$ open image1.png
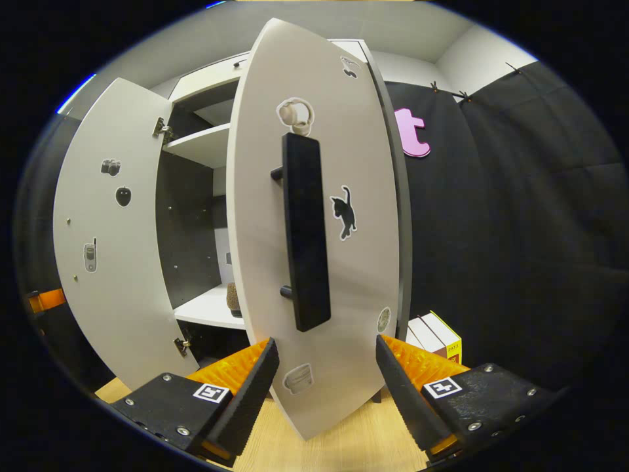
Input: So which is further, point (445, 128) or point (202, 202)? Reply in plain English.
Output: I think point (445, 128).
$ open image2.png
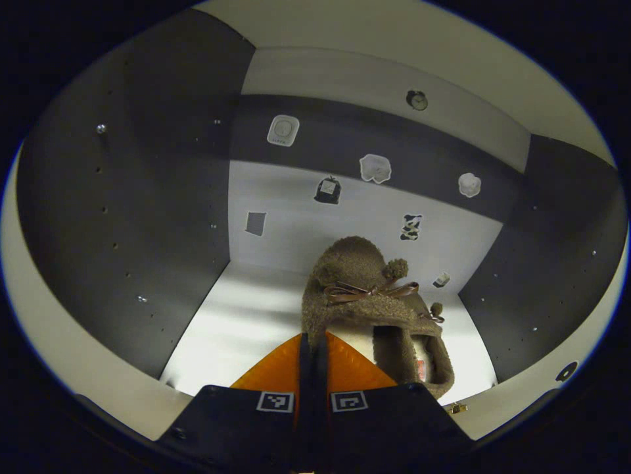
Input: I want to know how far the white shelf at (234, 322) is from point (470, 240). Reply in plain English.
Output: ~457mm
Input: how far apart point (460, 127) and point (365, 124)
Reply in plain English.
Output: About 162mm apart.
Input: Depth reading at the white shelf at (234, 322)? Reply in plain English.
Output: Around 278mm.
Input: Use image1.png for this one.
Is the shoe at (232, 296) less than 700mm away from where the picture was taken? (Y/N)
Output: Y
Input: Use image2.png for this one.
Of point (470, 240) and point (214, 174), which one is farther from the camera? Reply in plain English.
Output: Probably point (470, 240).
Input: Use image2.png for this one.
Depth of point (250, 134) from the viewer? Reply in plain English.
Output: Approximately 273mm.
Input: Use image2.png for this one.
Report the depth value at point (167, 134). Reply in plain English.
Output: Maybe 146mm.
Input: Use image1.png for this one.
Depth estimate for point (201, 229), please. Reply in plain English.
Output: I'd say 593mm.
